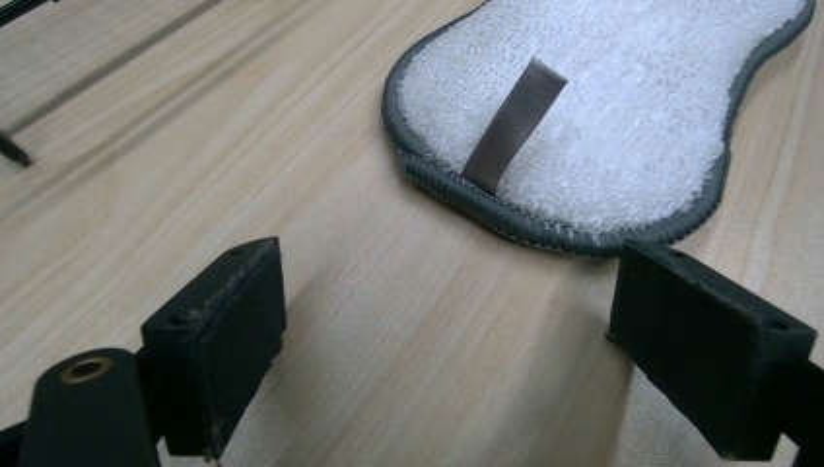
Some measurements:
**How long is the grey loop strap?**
1.3 inches

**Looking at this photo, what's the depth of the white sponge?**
4.3 inches

